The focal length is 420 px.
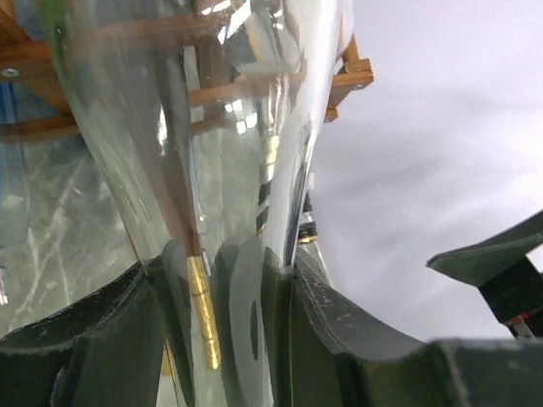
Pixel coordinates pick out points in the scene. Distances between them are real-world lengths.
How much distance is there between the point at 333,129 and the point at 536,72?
26.2cm

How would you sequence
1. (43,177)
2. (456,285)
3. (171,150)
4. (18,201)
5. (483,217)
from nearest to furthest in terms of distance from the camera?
(171,150) < (18,201) < (43,177) < (483,217) < (456,285)

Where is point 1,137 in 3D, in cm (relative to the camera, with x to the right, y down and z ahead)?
(-16.9, -4.1, 25.2)

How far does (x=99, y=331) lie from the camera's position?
72mm

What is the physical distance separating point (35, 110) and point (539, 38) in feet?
1.74

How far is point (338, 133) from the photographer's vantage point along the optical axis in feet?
2.14

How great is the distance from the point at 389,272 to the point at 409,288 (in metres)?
0.04

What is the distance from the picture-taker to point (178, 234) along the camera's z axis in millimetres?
107

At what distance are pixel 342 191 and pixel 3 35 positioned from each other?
56.5cm

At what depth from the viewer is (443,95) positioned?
56.6 cm

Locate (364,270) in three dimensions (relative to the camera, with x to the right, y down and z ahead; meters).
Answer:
(0.156, 0.114, 0.722)

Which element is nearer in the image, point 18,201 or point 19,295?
point 18,201

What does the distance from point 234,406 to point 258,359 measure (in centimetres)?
1.5

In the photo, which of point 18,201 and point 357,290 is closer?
point 18,201

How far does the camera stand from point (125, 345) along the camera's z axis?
2.98 inches

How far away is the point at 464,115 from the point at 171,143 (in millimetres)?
547

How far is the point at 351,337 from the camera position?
0.244 feet

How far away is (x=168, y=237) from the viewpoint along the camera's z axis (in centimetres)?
10.8

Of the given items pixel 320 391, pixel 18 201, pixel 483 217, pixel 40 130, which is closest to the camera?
pixel 320 391

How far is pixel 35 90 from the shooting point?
227mm

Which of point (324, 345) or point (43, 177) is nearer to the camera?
point (324, 345)

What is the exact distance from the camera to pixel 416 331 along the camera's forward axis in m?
0.72

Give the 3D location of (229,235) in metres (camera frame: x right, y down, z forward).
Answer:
(-0.011, 0.008, 0.109)
